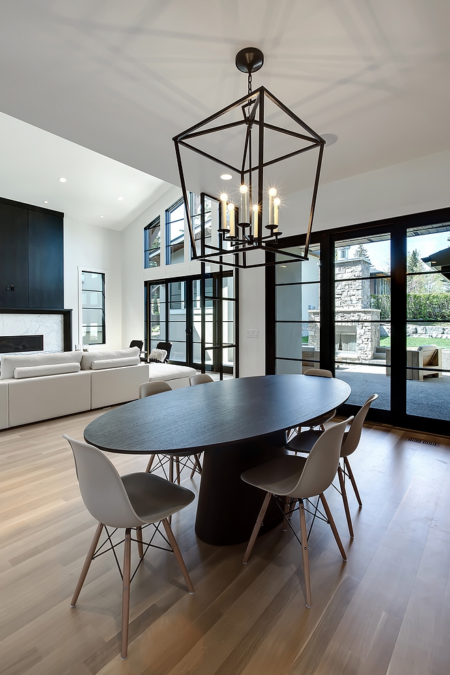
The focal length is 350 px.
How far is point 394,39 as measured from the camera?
2.05 meters

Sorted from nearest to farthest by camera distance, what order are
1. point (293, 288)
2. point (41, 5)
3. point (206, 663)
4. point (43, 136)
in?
point (206, 663)
point (41, 5)
point (293, 288)
point (43, 136)

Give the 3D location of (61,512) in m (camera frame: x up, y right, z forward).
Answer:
(-1.11, -1.04, 2.25)

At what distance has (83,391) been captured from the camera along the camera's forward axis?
4488mm

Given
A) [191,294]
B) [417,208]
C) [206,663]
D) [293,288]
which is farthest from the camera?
[191,294]

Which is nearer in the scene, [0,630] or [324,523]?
[0,630]

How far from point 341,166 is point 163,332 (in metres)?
5.83

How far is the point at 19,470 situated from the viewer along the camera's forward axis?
286 cm

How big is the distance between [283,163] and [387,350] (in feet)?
7.79

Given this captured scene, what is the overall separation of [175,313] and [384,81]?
6.43m

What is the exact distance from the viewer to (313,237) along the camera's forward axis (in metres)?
4.61

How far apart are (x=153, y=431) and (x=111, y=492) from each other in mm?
324

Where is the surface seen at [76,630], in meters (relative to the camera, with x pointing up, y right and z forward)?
(-1.14, -0.58, 1.38)

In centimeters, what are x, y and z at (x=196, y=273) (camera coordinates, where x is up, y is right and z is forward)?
(140, -63, 771)

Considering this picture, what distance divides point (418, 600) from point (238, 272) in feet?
14.8

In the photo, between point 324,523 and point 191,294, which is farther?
point 191,294

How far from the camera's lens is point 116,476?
1.28 meters

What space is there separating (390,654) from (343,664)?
0.62ft

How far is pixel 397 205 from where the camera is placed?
3.91 meters

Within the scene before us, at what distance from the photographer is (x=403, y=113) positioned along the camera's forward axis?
283 centimetres

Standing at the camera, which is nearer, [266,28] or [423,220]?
[266,28]

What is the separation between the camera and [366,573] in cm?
171

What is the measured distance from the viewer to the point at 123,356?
5012 millimetres
